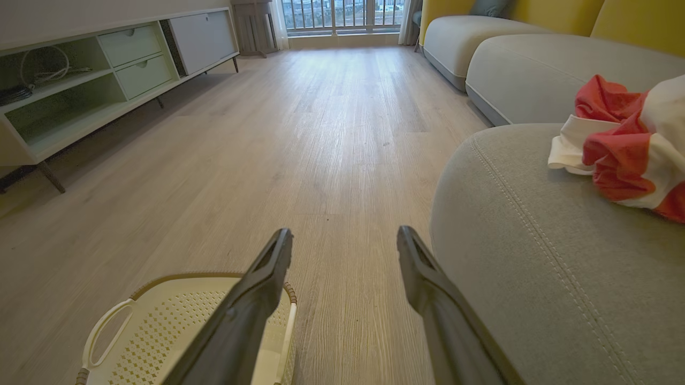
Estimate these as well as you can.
What depth does the camera see the seat near 535,240 at? Report lengths in centimetres. Format: JSON
Answer:
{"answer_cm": 25.9}
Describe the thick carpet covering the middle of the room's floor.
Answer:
No carpet there; it's bare wood-look flooring.
How far are the surface at 67,259 and the seat near 535,240 from each other? Report lengths in centimetres. Format: JSON
Answer:
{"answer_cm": 109.9}
camera distance: the surface at 479,262 less than the surface at 120,58? Format: JSON
Answer:
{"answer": true}
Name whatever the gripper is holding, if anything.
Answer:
Nothing, it's empty.
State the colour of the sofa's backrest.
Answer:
The sofa's backrest is yellow.
Can you tell how far the surface at 248,252 is from the camera? Report lengths in centimetres. Format: JSON
Answer:
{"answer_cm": 70.7}
